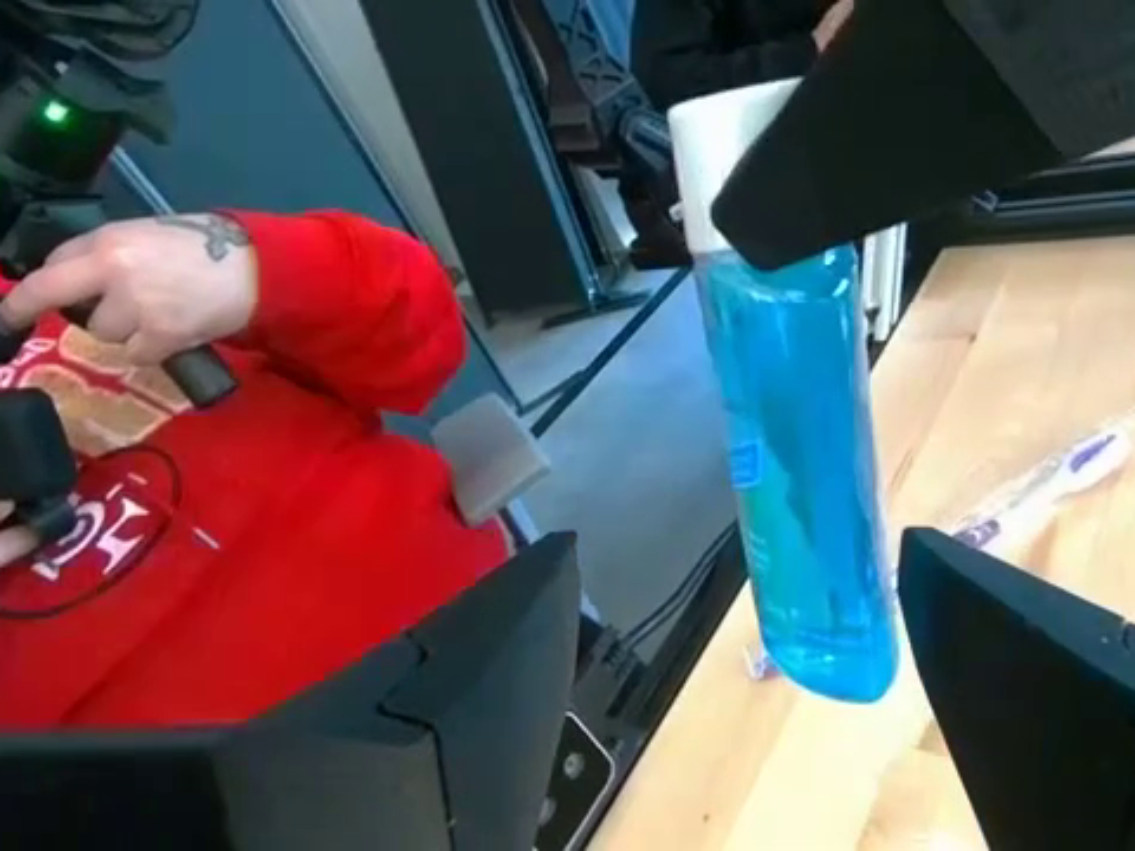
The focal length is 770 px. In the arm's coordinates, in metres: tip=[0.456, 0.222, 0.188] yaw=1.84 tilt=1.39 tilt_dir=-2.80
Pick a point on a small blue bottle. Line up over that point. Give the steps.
Small blue bottle: at (783, 315)
Where the gripper would land: (753, 554)
Error right in the picture ≈ 0.015 m
Error up in the picture ≈ 0.003 m
Picture right, in the arm's axes = (cos(yaw), sin(yaw)) = (cos(1.84), sin(1.84)) = (-0.266, 0.964)
Picture up, in the arm's axes = (-sin(yaw), cos(yaw)) = (-0.964, -0.266)
Move = error right × picture right + error up × picture up = 0.015 × (-0.266, 0.964) + 0.003 × (-0.964, -0.266) = (-0.007, 0.014) m
New position = tip + move = (0.456, 0.222) + (-0.007, 0.014) = (0.449, 0.236) m
Distance to move = √((-0.007)² + 0.014²) = 0.016 m
Lined up before moving (within 0.02 m)? 0.016 < 0.02, so yes
